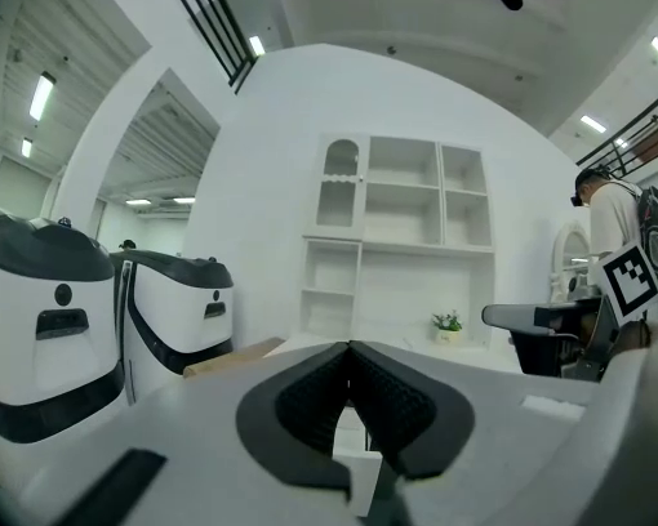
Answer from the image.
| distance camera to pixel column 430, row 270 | 1.09 meters |
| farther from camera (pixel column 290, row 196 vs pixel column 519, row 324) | Pixel column 290, row 196 |
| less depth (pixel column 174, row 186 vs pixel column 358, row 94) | Pixel column 358, row 94 |
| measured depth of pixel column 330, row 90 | 1.38 meters |
